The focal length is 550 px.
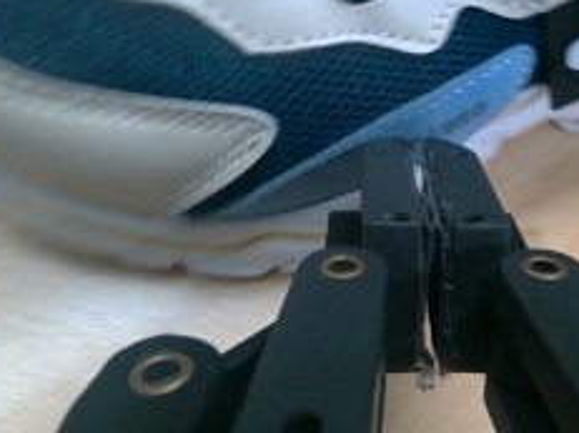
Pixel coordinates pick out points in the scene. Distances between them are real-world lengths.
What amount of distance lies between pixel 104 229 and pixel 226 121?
0.037 metres

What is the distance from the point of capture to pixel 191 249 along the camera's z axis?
0.120m

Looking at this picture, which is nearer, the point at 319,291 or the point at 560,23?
the point at 319,291

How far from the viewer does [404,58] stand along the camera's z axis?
0.104 meters

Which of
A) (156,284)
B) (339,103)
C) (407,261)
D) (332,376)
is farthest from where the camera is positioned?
(156,284)

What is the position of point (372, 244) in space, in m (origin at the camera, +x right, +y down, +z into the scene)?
(0.012, 0.004, 0.080)

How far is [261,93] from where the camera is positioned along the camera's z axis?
0.330ft

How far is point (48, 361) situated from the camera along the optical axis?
0.117 metres

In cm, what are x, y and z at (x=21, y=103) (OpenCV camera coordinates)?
(-4.3, -1.9, 9.7)

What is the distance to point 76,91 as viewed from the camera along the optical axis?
0.316ft

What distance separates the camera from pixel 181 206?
4.27 inches

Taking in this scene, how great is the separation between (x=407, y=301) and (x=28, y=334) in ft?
0.261

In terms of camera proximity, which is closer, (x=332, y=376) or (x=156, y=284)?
(x=332, y=376)

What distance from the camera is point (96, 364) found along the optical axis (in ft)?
0.387

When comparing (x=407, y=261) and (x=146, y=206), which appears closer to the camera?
(x=407, y=261)

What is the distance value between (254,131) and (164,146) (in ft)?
0.052

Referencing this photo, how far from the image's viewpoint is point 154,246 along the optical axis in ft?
0.394

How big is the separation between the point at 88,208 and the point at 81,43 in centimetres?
3.1

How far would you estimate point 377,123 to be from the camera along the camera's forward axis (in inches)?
4.00

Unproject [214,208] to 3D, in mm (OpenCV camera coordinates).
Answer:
(-14, -2, 111)

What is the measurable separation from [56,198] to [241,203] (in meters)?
0.034

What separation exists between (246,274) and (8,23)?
0.214 ft

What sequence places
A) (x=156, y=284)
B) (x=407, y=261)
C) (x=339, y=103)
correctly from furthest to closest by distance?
(x=156, y=284) > (x=339, y=103) > (x=407, y=261)
